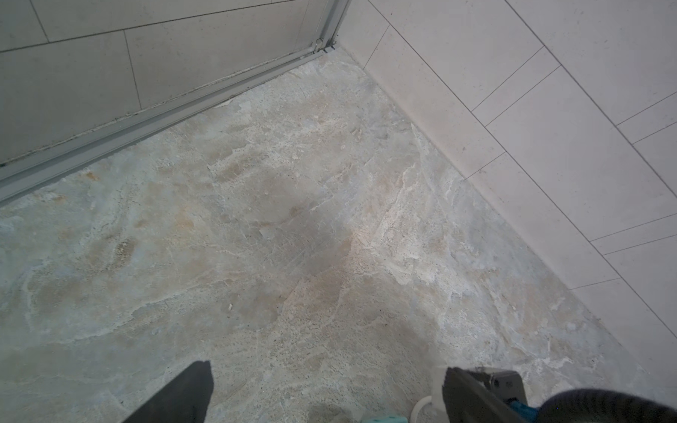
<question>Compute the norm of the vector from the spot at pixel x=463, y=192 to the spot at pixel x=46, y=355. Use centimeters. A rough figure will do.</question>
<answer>They're about 57 centimeters apart.</answer>
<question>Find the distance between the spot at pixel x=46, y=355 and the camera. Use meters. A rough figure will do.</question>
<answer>It's roughly 0.15 meters from the lens.</answer>
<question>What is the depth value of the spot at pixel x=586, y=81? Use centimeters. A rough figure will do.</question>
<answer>Estimated at 40 centimeters.</answer>
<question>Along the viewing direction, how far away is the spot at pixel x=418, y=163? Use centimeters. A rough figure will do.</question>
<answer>The spot at pixel x=418, y=163 sits about 47 centimeters away.</answer>
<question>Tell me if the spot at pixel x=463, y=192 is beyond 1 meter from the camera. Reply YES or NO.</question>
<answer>NO</answer>
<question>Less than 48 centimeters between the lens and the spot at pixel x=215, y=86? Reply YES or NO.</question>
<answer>YES</answer>
